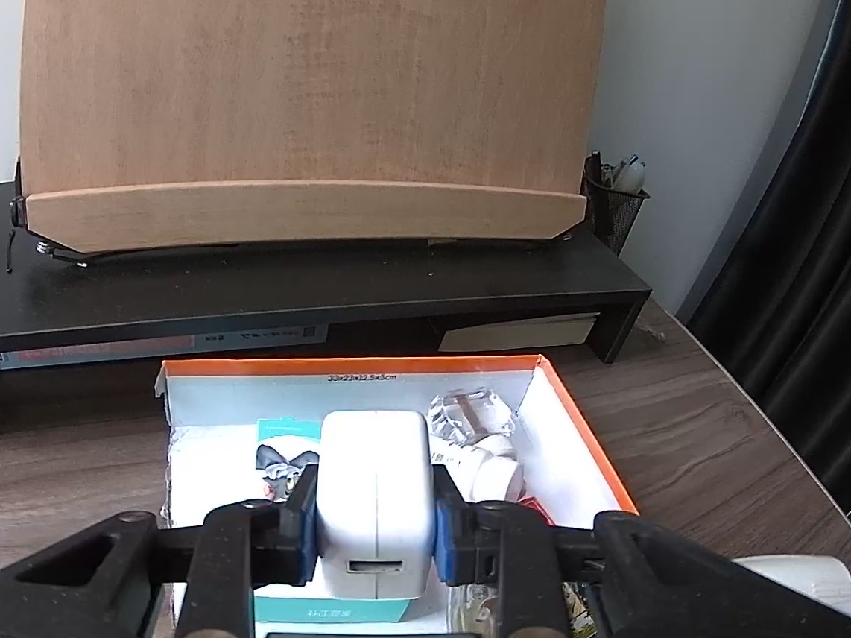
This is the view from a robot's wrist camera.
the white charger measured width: 2.7cm
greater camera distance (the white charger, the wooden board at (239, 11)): the wooden board
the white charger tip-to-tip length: 4.9cm
